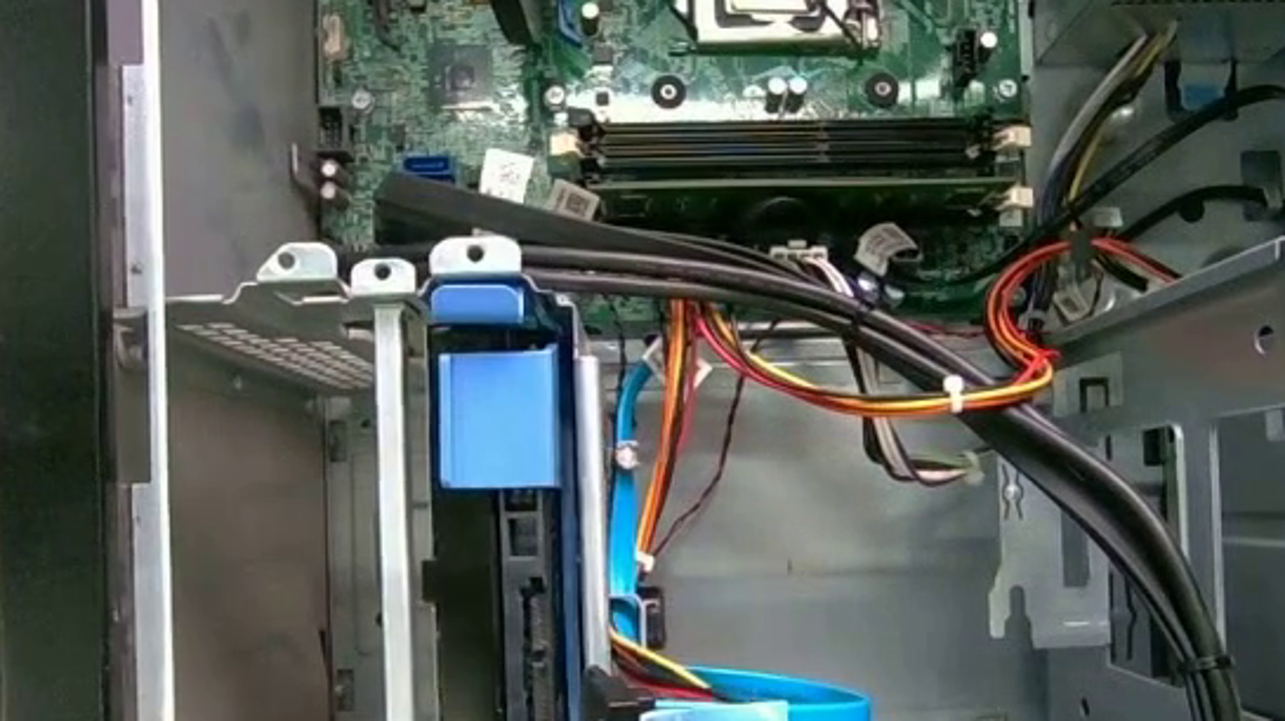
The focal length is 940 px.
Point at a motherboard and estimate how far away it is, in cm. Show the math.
Location: (760, 81)
Opposite edges: (319, 94), (1024, 94)
Size in pixels = 1024 − 319 = 705 px
Actual size ≈ 24.3 cm
Depth = focal length × actual size / size in pixels = 940 × 24.3 / 705 = 32.4 cm
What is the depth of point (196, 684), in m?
0.21
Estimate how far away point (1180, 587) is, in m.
0.21
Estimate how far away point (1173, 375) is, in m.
0.24
